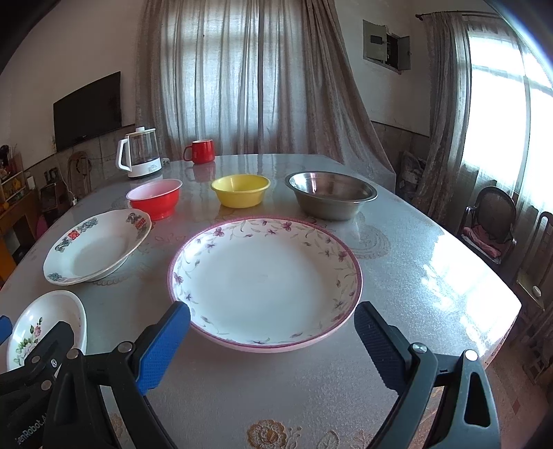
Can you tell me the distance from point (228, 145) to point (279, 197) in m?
1.522

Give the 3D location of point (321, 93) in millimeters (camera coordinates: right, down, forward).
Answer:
(425, -1250, 1457)

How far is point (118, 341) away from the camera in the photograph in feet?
0.485

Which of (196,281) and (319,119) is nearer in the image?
(196,281)

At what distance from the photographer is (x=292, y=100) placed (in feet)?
4.953

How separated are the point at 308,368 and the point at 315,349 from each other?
2.0cm

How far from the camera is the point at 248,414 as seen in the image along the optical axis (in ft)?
0.374

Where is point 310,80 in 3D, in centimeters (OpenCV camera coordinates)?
(32.8, -135.1, 139.8)

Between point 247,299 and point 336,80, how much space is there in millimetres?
1947

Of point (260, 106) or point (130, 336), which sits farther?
point (260, 106)

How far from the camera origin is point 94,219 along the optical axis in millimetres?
277

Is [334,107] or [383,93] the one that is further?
[383,93]

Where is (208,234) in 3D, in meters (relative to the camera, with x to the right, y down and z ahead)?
(-0.081, -0.008, 0.263)

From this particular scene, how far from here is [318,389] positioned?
0.132m

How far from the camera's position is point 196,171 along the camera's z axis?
24.80 inches

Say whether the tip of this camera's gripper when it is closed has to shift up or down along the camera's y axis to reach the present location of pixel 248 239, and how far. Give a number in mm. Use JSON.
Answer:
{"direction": "up", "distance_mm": 38}

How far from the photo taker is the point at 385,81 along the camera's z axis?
1632 millimetres

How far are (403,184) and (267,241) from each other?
2508 millimetres

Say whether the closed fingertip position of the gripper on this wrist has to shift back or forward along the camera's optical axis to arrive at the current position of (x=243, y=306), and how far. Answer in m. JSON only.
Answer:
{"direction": "forward", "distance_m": 0.066}

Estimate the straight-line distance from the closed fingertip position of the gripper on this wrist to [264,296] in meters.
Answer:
0.082

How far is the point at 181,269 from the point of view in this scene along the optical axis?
0.695ft

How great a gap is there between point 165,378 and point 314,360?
0.125 meters

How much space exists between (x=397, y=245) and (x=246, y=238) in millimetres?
237

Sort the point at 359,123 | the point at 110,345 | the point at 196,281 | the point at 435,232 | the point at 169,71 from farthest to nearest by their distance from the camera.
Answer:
the point at 359,123 → the point at 169,71 → the point at 435,232 → the point at 196,281 → the point at 110,345

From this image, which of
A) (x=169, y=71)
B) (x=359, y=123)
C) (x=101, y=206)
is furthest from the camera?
(x=359, y=123)

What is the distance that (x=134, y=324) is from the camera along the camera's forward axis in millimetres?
169

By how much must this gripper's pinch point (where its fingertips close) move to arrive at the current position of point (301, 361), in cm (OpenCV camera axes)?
(2.3, 6.3, 2.5)
